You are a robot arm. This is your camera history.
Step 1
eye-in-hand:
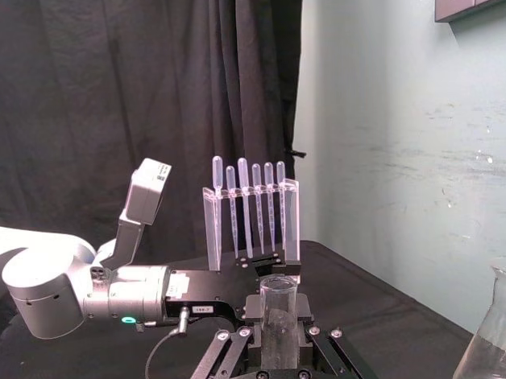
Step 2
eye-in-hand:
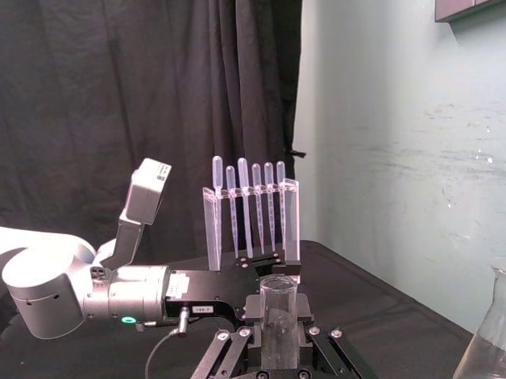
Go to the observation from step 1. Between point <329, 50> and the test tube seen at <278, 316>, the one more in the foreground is the test tube seen at <278, 316>.
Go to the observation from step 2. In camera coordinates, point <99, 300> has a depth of 11.9 inches.
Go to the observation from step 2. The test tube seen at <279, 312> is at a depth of 5.8 inches.
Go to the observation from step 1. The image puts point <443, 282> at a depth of 29.6 inches.
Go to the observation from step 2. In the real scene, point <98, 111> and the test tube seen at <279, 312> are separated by 43.5 inches, point to point.
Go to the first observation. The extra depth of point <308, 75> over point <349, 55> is 9.4 inches.
